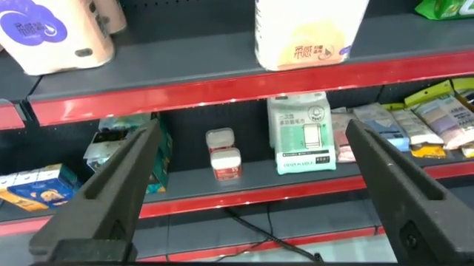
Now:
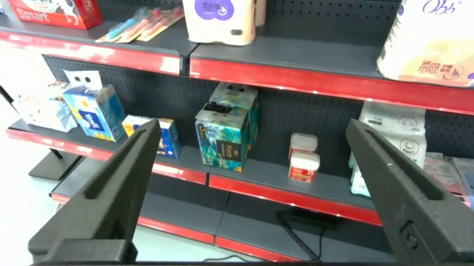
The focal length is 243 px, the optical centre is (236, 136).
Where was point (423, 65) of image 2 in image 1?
[296, 51]
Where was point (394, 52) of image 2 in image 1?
[265, 44]
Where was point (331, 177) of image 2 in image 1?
[256, 164]
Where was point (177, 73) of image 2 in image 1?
[21, 125]
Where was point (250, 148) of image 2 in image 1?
[168, 160]
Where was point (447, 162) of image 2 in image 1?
[350, 114]
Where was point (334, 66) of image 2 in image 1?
[211, 70]
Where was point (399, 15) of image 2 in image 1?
[257, 3]
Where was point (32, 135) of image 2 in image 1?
out of view
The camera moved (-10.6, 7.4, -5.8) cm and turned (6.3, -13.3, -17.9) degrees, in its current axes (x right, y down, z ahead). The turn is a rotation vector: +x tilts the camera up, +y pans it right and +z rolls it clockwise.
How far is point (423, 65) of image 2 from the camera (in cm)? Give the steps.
Match in image 1: (296, 51)
Lens distortion: small
Without the rotation = (296, 51) rotated by (-6.3, 13.3, 17.9) degrees = (379, 106)
Disparity in x = 379 - 423 = -44 px
Pixels from centre = 379 - 236 = 143 px
Depth = (focal length * move right - pixels from centre * move ahead) / disparity = (243 * (-10.6) - 143 * (-5.8)) / (-44) = (-2575.8 - (-829.4)) / (-44) = -1746.4 / (-44) = 39.7 cm
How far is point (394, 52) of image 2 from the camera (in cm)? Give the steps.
Match in image 1: (265, 44)
Lens distortion: small
Without the rotation = (265, 44) rotated by (-6.3, 13.3, 17.9) degrees = (347, 91)
Disparity in x = 347 - 394 = -47 px
Pixels from centre = 347 - 236 = 111 px
Depth = (focal length * move right - pixels from centre * move ahead) / disparity = (243 * (-10.6) - 111 * (-5.8)) / (-47) = (-2575.8 - (-643.8)) / (-47) = -1932 / (-47) = 41.1 cm
